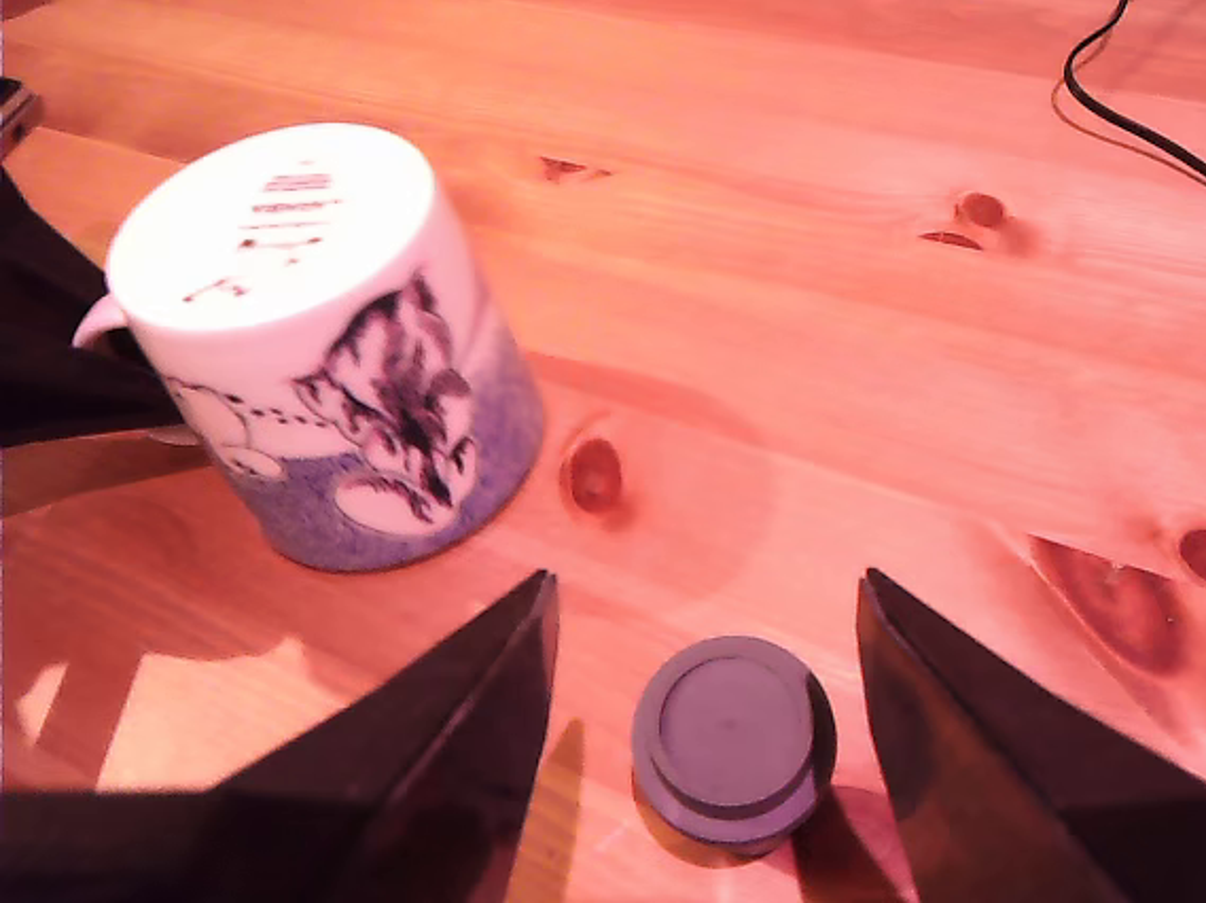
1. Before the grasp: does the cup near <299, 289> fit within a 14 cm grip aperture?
yes
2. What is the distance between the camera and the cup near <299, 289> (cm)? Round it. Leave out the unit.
20
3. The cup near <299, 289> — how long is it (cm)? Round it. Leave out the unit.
11
